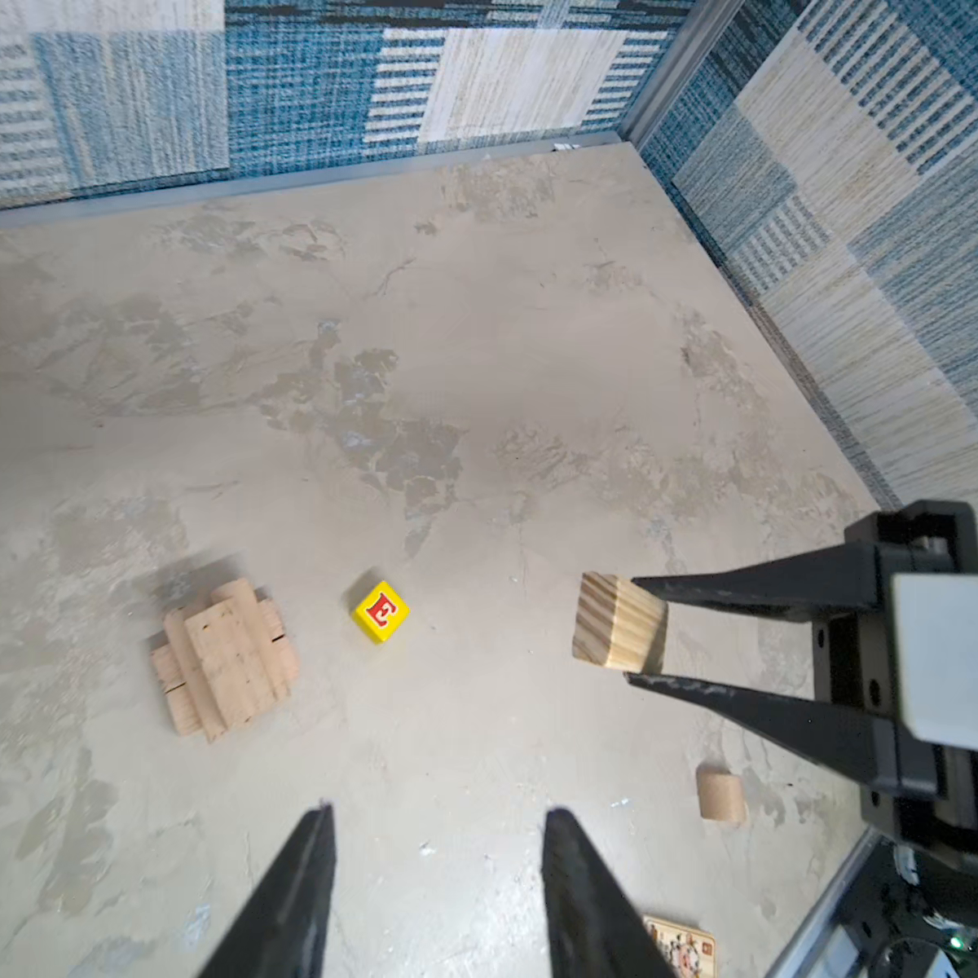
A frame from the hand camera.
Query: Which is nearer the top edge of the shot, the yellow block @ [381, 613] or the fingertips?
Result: the yellow block @ [381, 613]
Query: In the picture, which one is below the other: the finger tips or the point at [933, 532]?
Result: the finger tips
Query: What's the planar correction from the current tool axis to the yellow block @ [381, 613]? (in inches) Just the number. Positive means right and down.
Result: -1.4, 6.4
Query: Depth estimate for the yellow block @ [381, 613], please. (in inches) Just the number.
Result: 14.8
